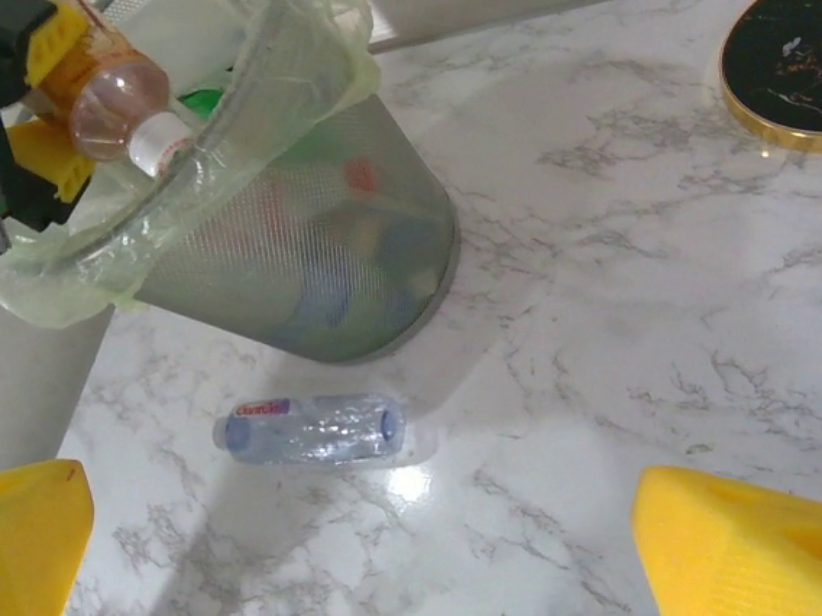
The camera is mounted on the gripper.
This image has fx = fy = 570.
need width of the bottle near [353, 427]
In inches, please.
Around 2.0 in, I'd say.
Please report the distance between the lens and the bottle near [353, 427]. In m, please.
About 0.446 m from the camera.
